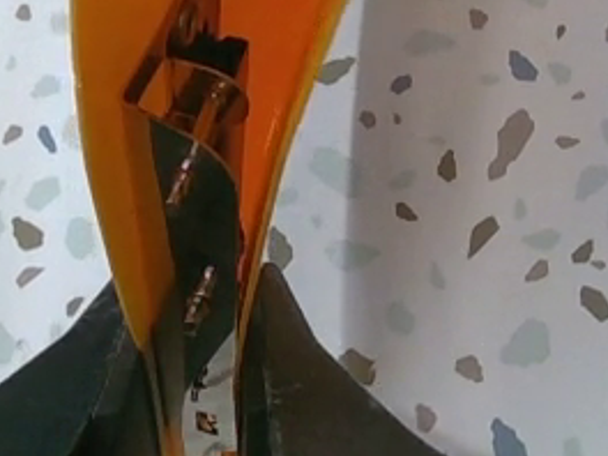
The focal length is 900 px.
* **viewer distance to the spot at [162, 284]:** 108 millimetres
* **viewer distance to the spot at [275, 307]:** 119 millimetres
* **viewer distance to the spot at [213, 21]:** 93 millimetres
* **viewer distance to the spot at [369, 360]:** 351 millimetres
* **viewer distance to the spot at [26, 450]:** 75 millimetres
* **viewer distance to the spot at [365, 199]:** 369 millimetres
